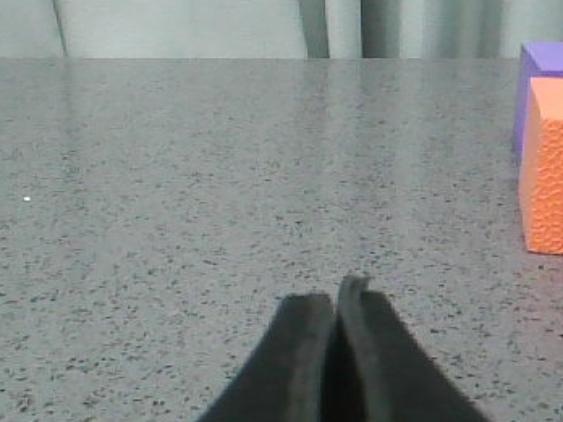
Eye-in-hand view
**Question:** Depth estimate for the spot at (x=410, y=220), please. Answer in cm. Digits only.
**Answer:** 36.2

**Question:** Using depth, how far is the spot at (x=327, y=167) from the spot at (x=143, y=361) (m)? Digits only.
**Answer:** 0.182

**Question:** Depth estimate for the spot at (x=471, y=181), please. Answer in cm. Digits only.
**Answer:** 40.0

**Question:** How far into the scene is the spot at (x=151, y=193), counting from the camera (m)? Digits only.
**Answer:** 0.400

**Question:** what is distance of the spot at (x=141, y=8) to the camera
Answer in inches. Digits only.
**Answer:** 25.1

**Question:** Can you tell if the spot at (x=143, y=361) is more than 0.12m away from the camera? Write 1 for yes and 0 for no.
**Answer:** 1

